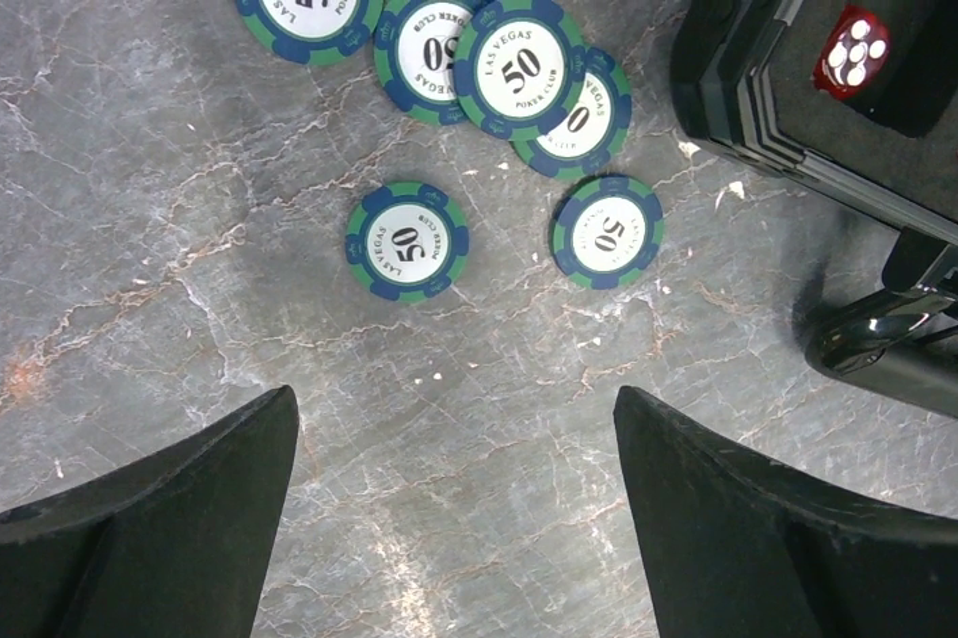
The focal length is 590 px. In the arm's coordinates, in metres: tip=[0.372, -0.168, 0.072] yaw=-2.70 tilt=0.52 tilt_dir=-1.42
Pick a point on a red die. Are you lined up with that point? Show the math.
Red die: pixel (854, 53)
Going straight down, the gripper lands at: (428, 316)
Offset right in the picture ≈ 0.103 m
Offset up in the picture ≈ 0.082 m
Picture right, in the arm's axes = (cos(yaw), sin(yaw)) = (cos(-2.70), sin(-2.70)) = (-0.904, -0.427)
Picture up, in the arm's axes = (-sin(yaw), cos(yaw)) = (0.427, -0.904)
Move = offset right × picture right + offset up × picture up = 0.103 × (-0.904, -0.427) + 0.082 × (0.427, -0.904) = (-0.058, -0.118) m
New position = tip + move = (0.372, -0.168) + (-0.058, -0.118) = (0.314, -0.286) m
Length of the move = √((-0.058)² + (-0.118)²) = 0.131 m
Lined up (within 0.02 m)? 0.131 ≥ 0.02, so no
